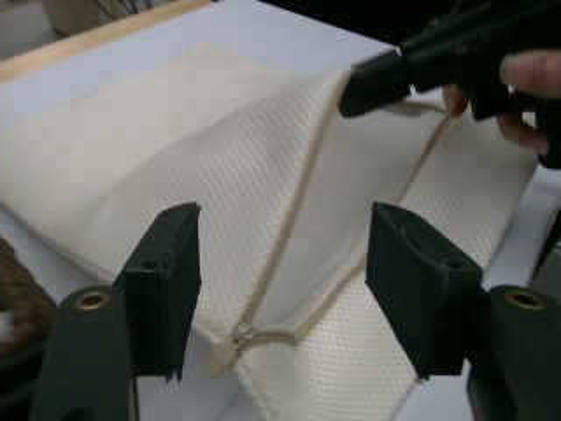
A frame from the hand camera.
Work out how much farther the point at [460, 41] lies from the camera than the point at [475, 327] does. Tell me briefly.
Approximately 12.8 cm.

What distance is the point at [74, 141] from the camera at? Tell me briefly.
Its depth is about 31.6 cm.

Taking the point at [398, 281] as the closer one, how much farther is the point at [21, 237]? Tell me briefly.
That's about 16.0 cm.

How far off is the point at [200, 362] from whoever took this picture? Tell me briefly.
20.8 cm from the camera.

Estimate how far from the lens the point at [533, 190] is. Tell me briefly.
Looks like 33.0 cm.

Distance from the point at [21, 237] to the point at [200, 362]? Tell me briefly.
I'd say 15.5 cm.

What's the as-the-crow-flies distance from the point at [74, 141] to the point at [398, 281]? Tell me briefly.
Approximately 31.6 cm.

